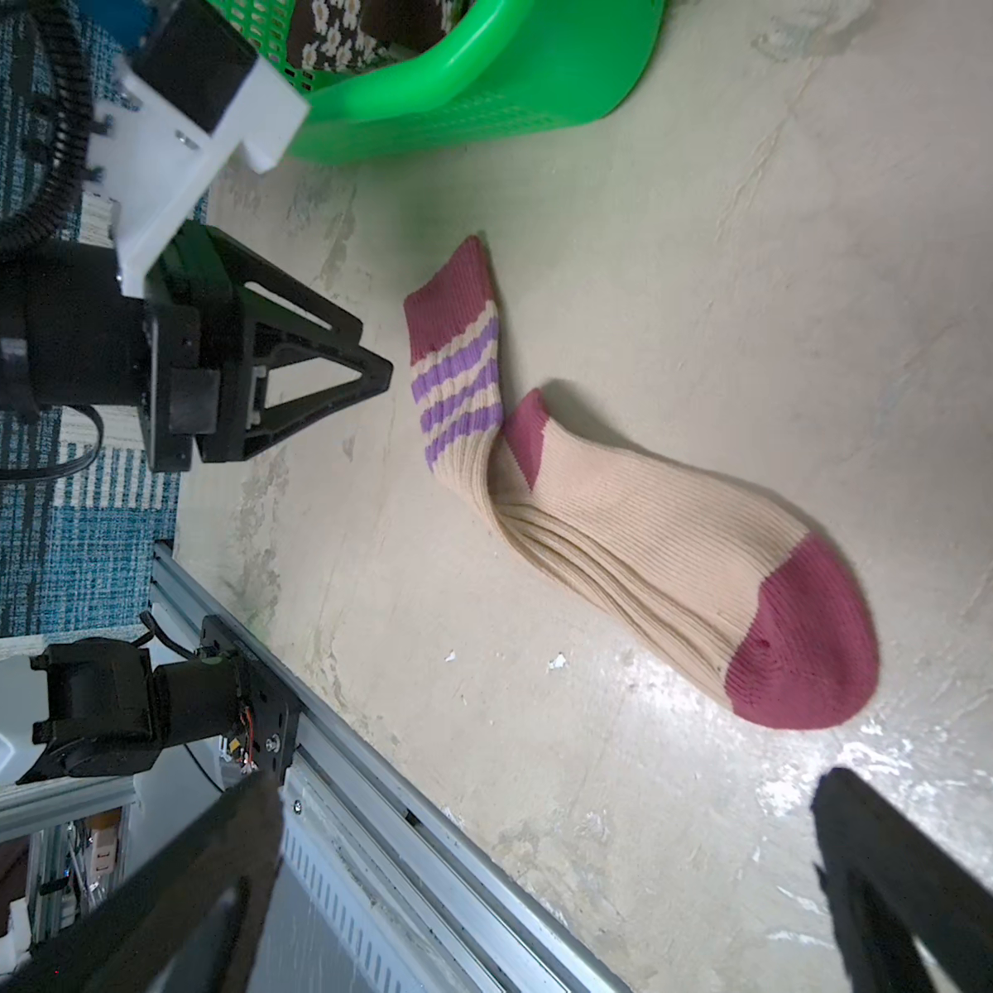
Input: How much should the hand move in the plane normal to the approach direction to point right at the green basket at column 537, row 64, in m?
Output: 0.006 to the left / 0.128 up
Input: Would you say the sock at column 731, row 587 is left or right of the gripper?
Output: right
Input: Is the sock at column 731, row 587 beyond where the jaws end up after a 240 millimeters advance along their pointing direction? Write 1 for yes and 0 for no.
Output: 0
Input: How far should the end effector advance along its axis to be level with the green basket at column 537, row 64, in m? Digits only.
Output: 0.192
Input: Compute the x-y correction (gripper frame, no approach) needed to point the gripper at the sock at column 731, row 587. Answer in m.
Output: 0.069 to the right / 0.038 down
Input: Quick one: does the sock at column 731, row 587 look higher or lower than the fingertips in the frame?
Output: higher
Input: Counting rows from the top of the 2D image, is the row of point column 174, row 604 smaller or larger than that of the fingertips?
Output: smaller
